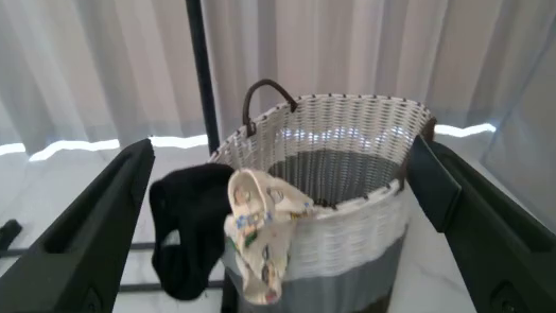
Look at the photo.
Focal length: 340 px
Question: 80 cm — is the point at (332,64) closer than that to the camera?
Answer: no

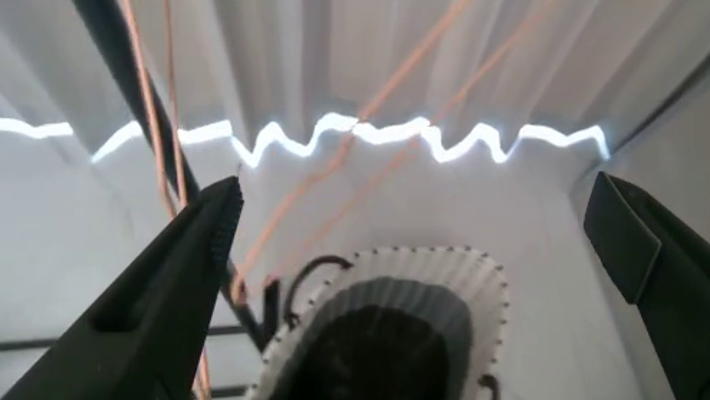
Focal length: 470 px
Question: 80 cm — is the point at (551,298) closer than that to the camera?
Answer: no

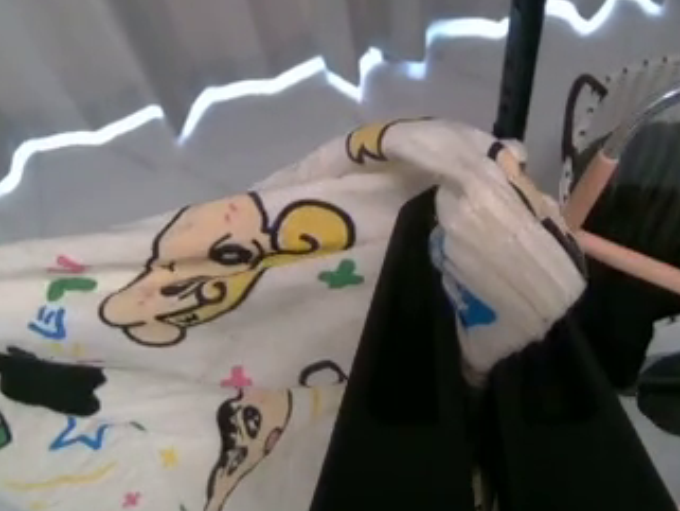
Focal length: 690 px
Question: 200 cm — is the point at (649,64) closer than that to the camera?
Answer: yes

